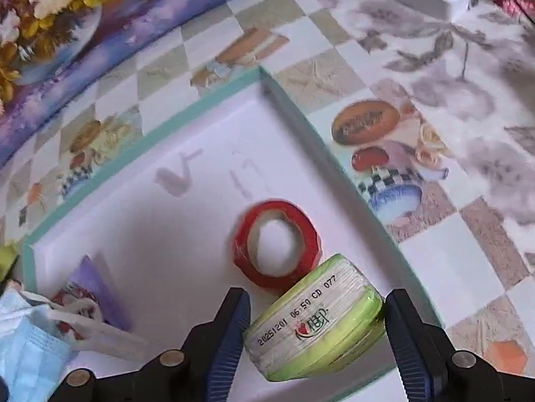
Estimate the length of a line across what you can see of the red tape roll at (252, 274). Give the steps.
True size: about 5.1 cm
Opposite edges: (243, 273), (306, 216)
Size in the image = sqrt((306 - 243)^2 + (273 - 216)^2) = 85 px
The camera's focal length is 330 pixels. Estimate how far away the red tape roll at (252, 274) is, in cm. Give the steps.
Distance from the camera = focal length * true size / size in the image = 330 * 5.1 / 85 = 19.8 cm
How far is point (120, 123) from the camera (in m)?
0.298
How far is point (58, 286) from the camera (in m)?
0.237
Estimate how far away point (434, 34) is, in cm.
26.4
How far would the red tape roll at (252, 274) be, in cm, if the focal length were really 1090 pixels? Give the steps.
Distance from the camera = focal length * true size / size in the image = 1090 * 5.1 / 85 = 65.4 cm
